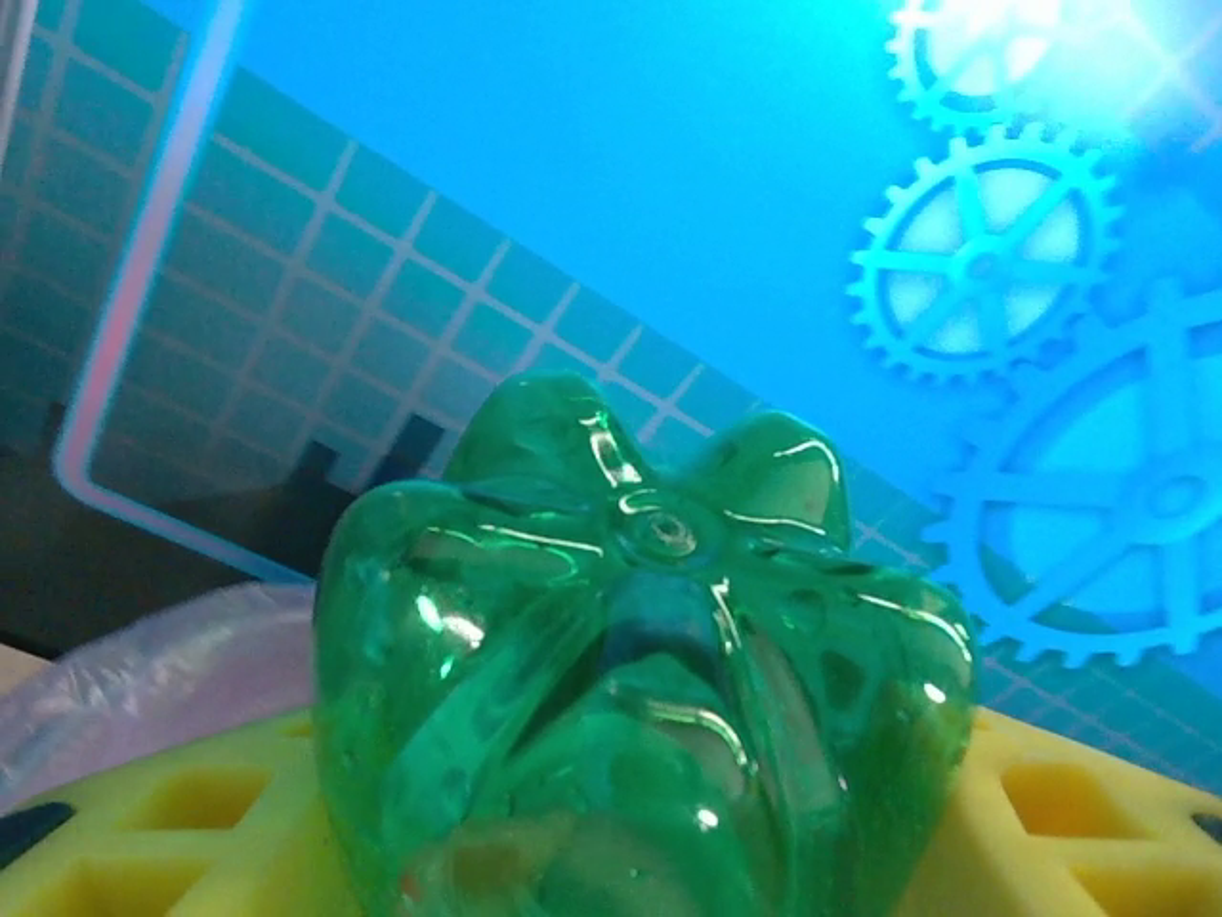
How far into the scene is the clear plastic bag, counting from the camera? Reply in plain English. In this image, the depth of the clear plastic bag is roughly 9.8 inches.
